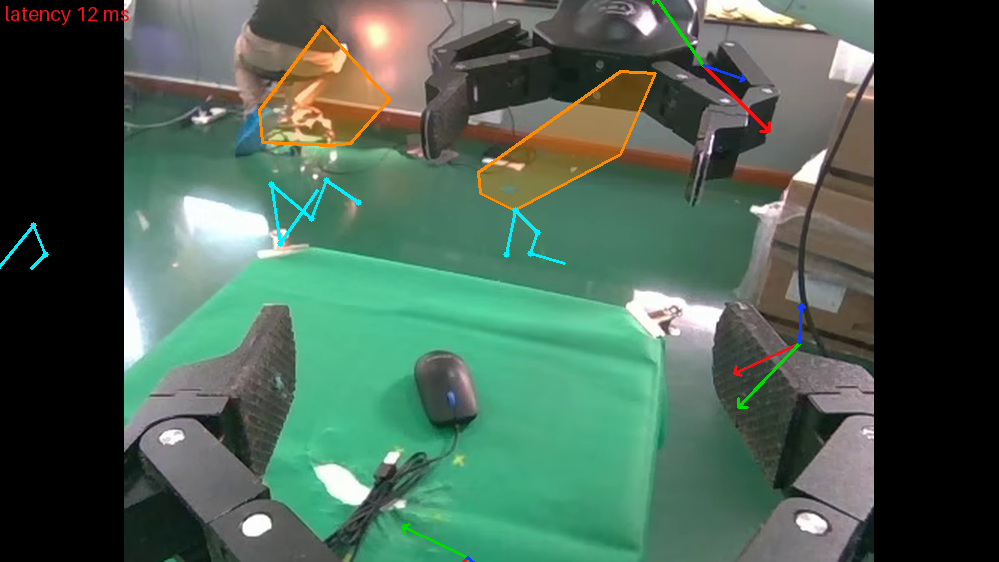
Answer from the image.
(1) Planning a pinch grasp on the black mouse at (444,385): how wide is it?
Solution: 2.3 inches
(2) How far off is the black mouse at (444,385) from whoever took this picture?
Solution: 27.5 inches
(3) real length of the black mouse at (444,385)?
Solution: 3.5 inches
